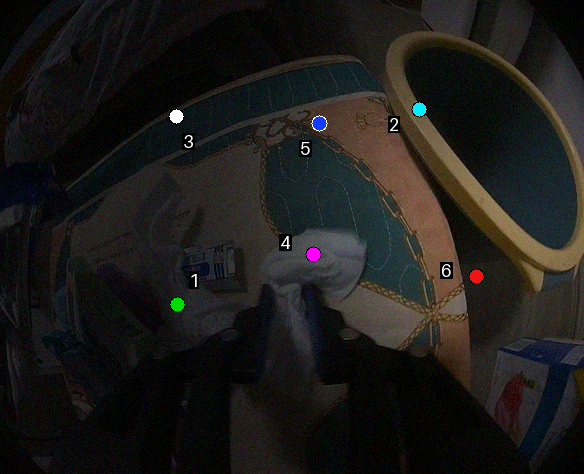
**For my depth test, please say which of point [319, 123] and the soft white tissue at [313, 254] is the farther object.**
point [319, 123]

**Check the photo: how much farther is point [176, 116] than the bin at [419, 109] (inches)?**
around 3.2 inches

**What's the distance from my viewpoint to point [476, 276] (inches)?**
around 4.2 inches

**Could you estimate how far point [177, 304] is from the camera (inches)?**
around 4.7 inches

